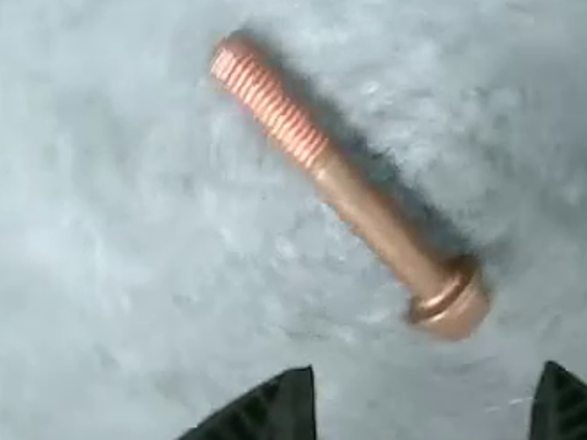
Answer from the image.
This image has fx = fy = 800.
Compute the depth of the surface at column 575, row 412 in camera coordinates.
Somewhere near 110 millimetres.
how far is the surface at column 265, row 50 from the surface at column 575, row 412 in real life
91 millimetres or so.
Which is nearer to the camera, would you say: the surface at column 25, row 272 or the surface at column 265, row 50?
The surface at column 265, row 50, it seems.
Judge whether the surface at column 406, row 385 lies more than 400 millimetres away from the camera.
no
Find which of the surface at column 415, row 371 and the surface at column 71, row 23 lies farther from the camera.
The more distant is the surface at column 415, row 371.
